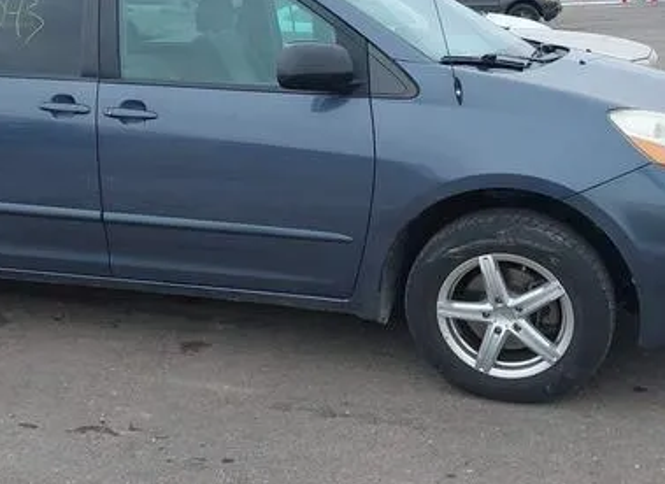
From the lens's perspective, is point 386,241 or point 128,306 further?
point 128,306

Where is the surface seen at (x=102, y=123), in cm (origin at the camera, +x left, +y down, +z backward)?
(91, -47, -394)

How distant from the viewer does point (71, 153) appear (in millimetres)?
4008

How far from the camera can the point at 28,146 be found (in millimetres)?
4055

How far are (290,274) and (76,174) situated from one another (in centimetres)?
97

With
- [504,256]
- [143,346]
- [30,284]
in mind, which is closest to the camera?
[504,256]

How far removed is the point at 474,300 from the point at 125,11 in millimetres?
1789

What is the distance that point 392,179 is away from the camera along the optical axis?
367 centimetres

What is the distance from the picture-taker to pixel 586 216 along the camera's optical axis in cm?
355

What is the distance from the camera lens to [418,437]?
141 inches

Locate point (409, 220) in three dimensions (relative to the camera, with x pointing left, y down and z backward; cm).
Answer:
(-28, -8, -370)

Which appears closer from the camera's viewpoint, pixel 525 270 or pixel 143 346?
pixel 525 270

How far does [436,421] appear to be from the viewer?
3692mm

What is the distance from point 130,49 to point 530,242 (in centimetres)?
173

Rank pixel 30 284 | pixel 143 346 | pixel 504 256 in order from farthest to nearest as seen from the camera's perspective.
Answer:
pixel 30 284 > pixel 143 346 > pixel 504 256

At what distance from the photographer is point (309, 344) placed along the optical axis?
439 centimetres

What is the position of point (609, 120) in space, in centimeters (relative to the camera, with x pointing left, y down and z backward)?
(-95, -42, -356)

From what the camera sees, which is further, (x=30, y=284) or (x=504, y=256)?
(x=30, y=284)

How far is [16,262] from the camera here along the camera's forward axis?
4.31 meters

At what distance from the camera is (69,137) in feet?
13.1

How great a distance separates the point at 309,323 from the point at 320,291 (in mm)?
709

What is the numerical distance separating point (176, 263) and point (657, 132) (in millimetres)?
1862

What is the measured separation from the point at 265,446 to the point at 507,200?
1220mm
